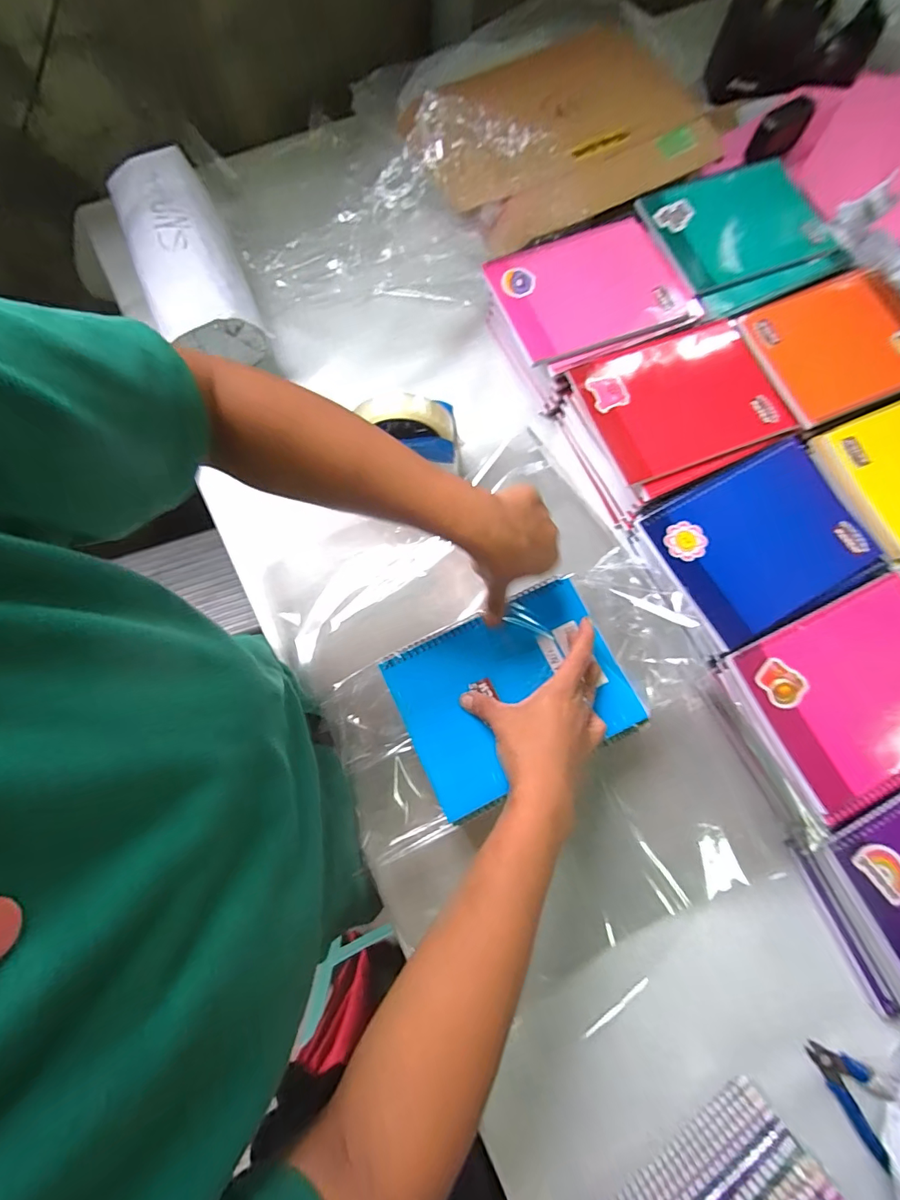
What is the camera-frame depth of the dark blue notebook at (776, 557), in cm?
45.5
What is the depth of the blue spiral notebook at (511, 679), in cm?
41.7
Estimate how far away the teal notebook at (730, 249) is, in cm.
55.0
